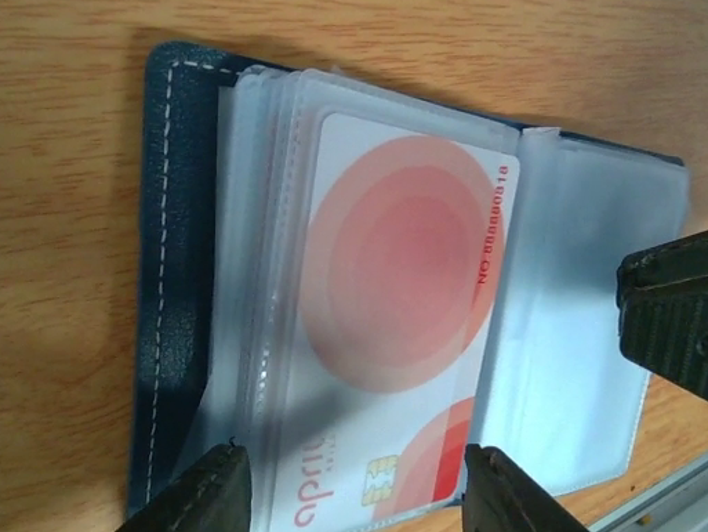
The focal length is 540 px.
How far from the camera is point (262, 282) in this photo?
0.315ft

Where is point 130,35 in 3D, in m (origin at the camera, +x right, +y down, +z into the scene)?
(-0.037, -0.038, 0.089)

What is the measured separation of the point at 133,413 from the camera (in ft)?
0.325

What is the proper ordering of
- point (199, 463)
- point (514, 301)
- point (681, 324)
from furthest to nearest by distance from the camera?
1. point (514, 301)
2. point (681, 324)
3. point (199, 463)

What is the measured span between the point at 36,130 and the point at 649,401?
20.8 centimetres

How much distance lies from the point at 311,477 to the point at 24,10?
93 millimetres

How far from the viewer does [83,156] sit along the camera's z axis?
0.291 feet

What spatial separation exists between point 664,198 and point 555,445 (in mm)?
76

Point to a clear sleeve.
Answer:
(261, 234)

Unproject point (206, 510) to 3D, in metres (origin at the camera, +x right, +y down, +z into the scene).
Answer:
(-0.021, 0.035, 0.075)

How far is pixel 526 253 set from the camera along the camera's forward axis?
13.0cm

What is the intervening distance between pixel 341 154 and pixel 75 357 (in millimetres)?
59

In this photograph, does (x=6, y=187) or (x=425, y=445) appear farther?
(x=425, y=445)

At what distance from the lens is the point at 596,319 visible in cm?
14.7

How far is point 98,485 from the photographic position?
9.9 centimetres

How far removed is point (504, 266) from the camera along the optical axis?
129 mm

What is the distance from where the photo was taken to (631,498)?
0.205 metres

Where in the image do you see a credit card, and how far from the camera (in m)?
[399,275], 0.107 m

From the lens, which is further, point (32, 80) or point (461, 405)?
point (461, 405)
